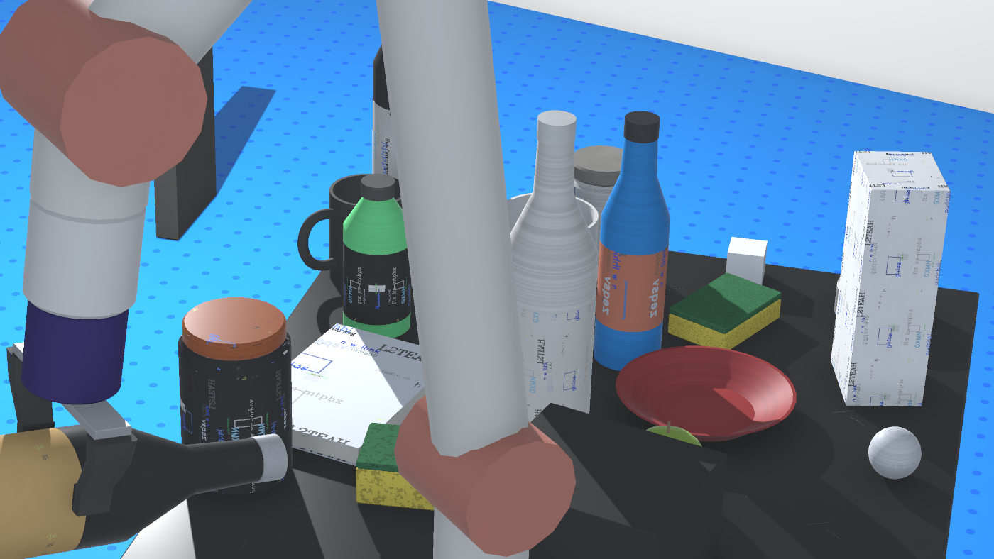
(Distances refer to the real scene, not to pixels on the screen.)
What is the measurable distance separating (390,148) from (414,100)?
0.765 metres

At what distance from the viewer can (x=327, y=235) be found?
3.894 metres

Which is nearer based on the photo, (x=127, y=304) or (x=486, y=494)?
(x=127, y=304)

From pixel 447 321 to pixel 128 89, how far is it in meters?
0.316

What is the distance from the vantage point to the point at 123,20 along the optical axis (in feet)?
4.216

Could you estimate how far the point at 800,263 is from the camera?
385.6 centimetres

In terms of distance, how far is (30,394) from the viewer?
1434 millimetres

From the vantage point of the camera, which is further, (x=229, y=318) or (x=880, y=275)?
(x=880, y=275)

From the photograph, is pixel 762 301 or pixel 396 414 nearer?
pixel 396 414

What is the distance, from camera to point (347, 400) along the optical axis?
6.388ft

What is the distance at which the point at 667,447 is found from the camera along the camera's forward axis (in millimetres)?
1754

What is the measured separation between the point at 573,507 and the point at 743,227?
2.340 metres

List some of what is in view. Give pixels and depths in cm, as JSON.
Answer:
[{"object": "jar", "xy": [236, 377], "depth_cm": 178.6}, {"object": "sponge", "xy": [724, 312], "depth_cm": 208.9}]

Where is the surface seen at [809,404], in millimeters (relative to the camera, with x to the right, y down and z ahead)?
(270, 108, 2001)

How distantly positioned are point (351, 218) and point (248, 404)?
0.299 metres

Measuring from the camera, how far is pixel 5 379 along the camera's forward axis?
3.429 metres

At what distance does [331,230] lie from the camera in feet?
7.066

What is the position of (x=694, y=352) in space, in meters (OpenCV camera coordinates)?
(0.174, 0.065, 2.034)
